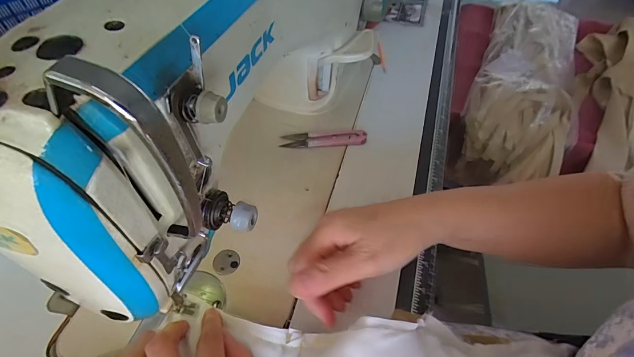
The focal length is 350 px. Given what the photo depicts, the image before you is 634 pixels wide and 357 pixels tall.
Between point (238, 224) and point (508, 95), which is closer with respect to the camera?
point (238, 224)

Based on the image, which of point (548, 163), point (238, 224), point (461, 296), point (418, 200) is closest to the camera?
point (238, 224)

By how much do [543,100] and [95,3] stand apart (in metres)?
0.766

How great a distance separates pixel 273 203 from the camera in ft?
1.194

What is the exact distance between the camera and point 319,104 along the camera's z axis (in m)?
0.434

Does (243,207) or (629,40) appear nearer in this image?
(243,207)

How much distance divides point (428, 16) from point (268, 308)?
1.693 feet

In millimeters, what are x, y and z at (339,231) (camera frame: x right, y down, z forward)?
(16, 37, 249)

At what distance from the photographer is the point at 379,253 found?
0.238 meters

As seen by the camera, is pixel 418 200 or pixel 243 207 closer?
pixel 243 207

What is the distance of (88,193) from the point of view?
13.4 centimetres

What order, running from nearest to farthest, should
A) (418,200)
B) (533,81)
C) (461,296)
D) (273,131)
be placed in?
(418,200), (273,131), (461,296), (533,81)

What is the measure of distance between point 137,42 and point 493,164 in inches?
25.84

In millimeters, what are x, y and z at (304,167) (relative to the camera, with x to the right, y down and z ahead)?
(-15, -12, 394)

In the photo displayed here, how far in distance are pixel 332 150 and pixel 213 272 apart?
184 millimetres

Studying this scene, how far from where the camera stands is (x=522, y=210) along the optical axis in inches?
11.00

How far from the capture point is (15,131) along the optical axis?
120 mm

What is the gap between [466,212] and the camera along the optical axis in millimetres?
269

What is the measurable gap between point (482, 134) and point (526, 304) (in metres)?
0.300

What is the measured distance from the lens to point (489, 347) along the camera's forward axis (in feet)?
1.138

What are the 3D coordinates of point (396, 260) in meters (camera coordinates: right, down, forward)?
(0.055, 0.056, 0.242)

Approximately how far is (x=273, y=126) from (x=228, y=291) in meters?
0.208

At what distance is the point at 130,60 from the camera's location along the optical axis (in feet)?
0.484
